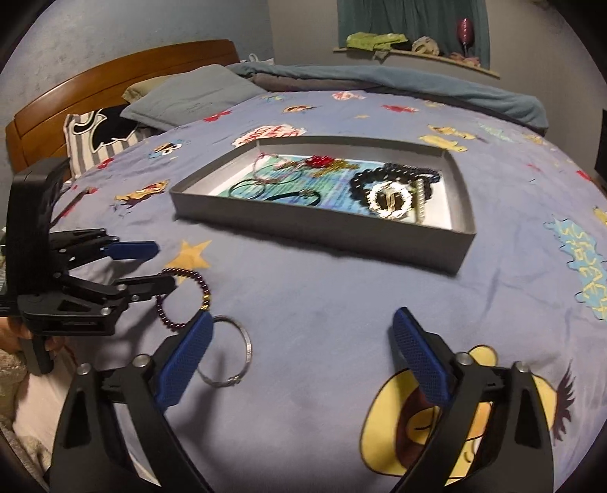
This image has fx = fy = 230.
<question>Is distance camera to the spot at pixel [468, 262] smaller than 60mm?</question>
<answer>No</answer>
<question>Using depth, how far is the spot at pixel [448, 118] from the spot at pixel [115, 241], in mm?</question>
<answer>About 837mm.</answer>
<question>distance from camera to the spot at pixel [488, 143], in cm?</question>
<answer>37.0cm, roughly.</answer>
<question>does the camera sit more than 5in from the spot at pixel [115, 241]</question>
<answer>Yes</answer>
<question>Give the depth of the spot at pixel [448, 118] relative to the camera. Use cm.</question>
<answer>About 53.4cm from the camera.</answer>
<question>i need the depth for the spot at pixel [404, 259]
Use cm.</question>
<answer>Roughly 15.0cm.</answer>
